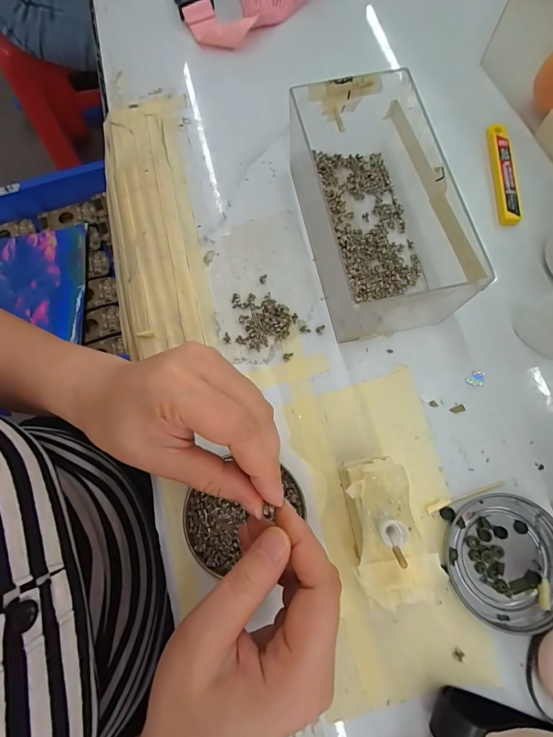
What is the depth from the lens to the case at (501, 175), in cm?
31.4
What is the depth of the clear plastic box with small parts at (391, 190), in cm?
27.2
